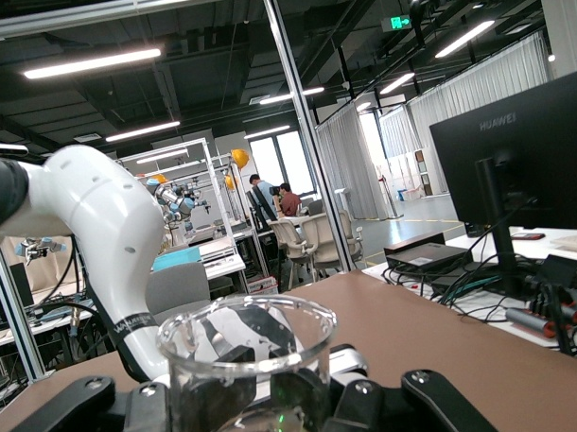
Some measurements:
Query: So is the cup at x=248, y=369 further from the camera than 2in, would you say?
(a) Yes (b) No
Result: a
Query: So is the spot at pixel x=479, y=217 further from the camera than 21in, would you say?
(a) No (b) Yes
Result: b
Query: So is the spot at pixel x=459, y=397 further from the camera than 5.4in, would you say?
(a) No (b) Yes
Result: a
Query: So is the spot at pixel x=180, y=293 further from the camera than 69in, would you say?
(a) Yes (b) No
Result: a
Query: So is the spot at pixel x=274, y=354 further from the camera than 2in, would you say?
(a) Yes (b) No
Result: a
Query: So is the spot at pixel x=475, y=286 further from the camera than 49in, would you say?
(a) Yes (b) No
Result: b
